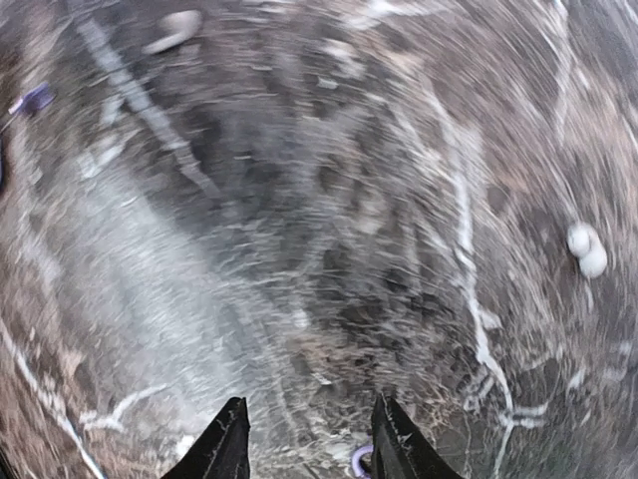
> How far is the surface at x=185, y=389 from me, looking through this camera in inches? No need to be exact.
roughly 6 inches
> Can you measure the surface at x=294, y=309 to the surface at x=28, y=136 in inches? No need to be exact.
roughly 8 inches
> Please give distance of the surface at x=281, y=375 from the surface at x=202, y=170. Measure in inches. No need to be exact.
roughly 4 inches
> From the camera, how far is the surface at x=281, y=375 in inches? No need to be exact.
roughly 6 inches
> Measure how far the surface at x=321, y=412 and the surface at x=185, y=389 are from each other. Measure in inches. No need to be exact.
roughly 3 inches
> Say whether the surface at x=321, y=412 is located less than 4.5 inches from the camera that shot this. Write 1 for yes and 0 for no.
0
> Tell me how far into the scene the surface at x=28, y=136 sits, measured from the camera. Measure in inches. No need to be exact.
roughly 7 inches
